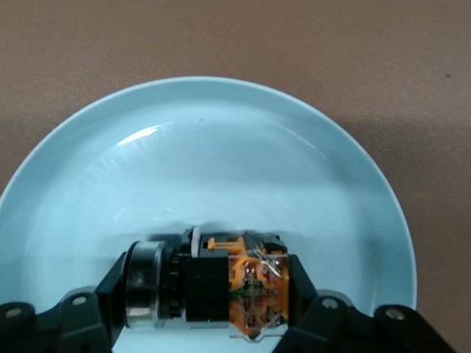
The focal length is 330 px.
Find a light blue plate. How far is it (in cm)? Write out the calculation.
Location: (172, 155)
Edge pixels: (2, 195), (394, 195)
Apparent size = 394 − 2 = 392 px
Actual size ≈ 16.4 cm
Depth = focal length × actual size ÷ apparent size = 330 × 16.4 ÷ 392 = 13.8 cm
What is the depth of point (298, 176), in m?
0.145
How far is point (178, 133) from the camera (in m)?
0.143
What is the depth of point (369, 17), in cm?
15.1
